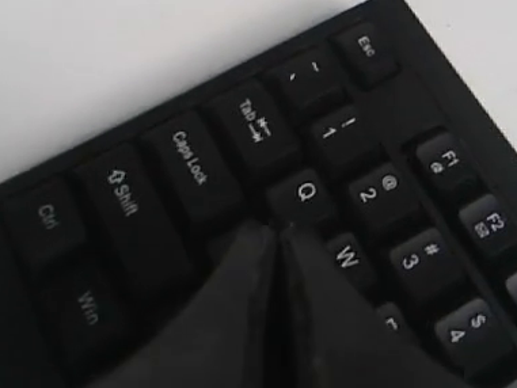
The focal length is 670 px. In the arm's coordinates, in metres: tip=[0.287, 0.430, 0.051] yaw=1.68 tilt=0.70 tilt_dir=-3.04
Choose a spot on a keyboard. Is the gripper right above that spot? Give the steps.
Keyboard: at (348, 132)
Where the gripper would land: (266, 325)
Gap right in the picture: about 0.020 m
Gap up in the picture: about 0.048 m
Picture right, in the arm's axes = (cos(yaw), sin(yaw)) = (cos(1.68), sin(1.68)) = (-0.109, 0.994)
Picture up, in the arm's axes = (-sin(yaw), cos(yaw)) = (-0.994, -0.109)
Move = gap right * picture right + gap up * picture up = 0.020 * (-0.109, 0.994) + 0.048 * (-0.994, -0.109) = (-0.050, 0.015) m
Goal = tip + move = (0.287, 0.430) + (-0.050, 0.015) = (0.237, 0.445) m
Length of the move = sqrt((-0.050)^2 + 0.015^2) = 0.052 m
Lined up (within 0.02 m)? 0.052 >= 0.02, so no
